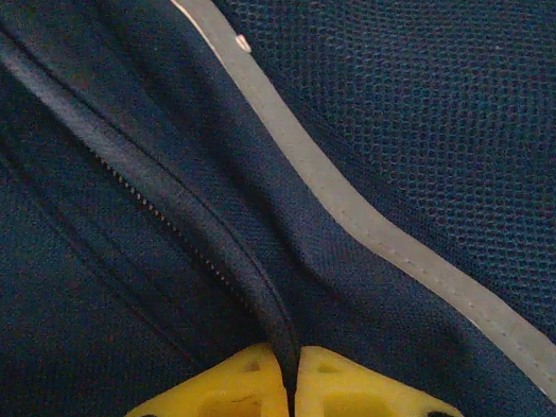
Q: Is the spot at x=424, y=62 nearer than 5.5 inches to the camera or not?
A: Yep.
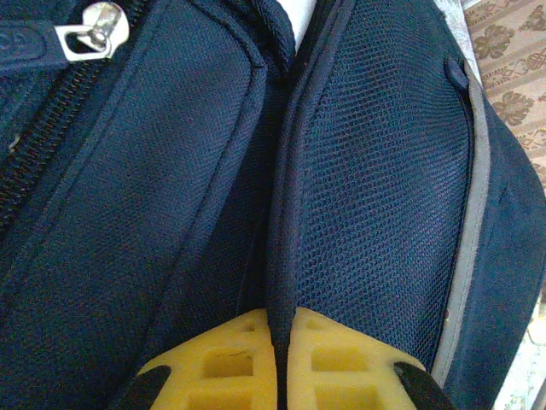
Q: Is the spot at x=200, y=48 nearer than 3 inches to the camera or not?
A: Nope.
